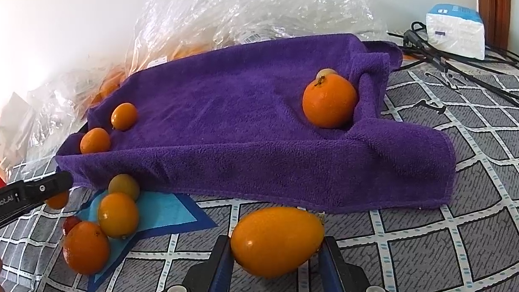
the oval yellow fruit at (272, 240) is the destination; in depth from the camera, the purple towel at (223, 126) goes closer
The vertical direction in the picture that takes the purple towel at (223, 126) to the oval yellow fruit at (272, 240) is down.
